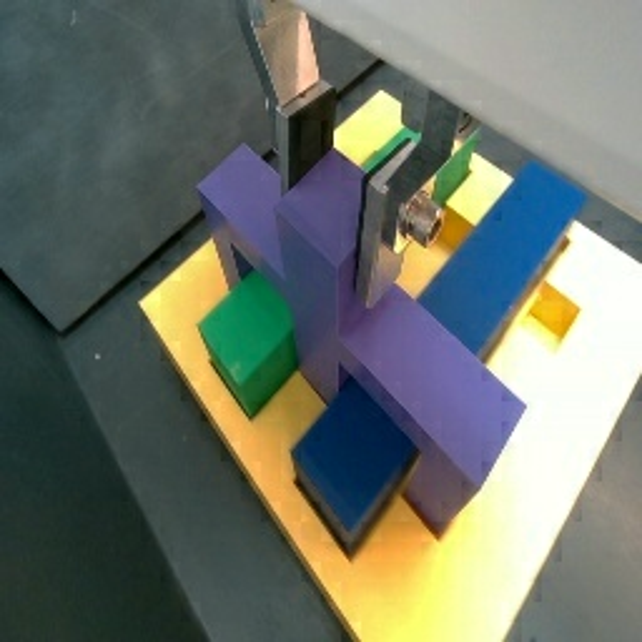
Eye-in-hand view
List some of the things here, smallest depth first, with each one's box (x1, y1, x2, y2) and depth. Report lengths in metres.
blue block: [291, 379, 416, 552], 0.166 m
green block: [198, 271, 298, 416], 0.197 m
blue block: [419, 163, 587, 356], 0.203 m
yellow board: [140, 223, 642, 642], 0.212 m
green block: [431, 130, 479, 206], 0.254 m
yellow board: [334, 90, 404, 166], 0.308 m

